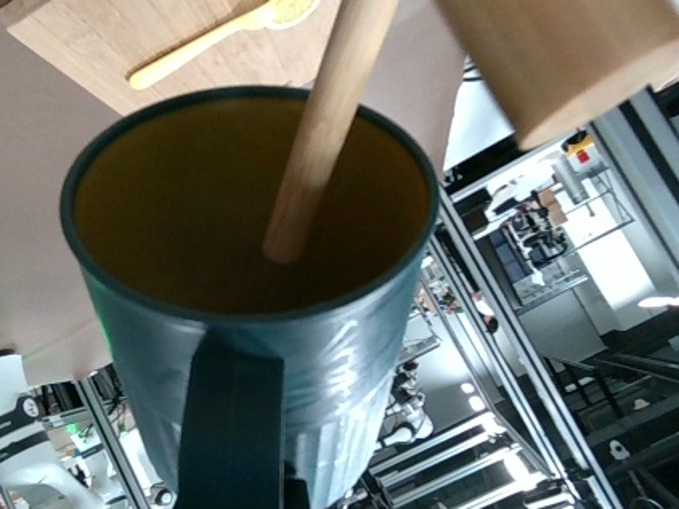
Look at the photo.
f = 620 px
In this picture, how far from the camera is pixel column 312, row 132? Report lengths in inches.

approx. 5.1 inches

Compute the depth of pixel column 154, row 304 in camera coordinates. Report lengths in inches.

approx. 4.2 inches

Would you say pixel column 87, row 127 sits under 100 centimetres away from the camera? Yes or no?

yes

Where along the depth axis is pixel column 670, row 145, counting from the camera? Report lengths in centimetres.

approx. 50.0 centimetres

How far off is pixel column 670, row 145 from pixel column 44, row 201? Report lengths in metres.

approx. 0.598 metres

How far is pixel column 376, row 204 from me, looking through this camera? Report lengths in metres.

approx. 0.162 metres

